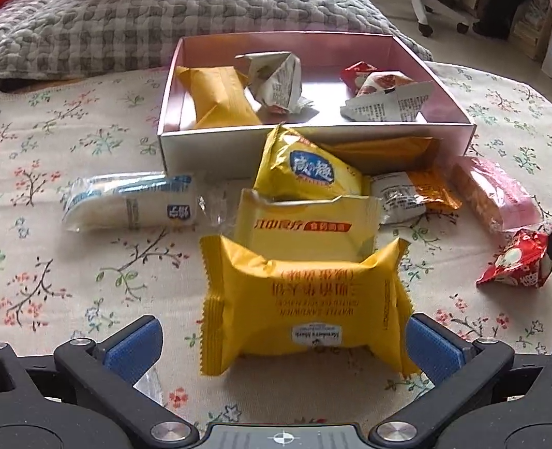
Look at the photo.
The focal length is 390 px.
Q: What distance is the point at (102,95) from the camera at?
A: roughly 36.7 cm
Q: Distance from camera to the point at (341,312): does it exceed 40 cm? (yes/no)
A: no
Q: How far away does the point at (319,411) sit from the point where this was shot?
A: roughly 17.6 cm
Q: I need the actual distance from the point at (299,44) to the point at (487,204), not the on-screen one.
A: roughly 27.2 cm
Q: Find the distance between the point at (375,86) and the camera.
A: roughly 30.2 cm
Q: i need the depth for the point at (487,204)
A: roughly 24.4 cm
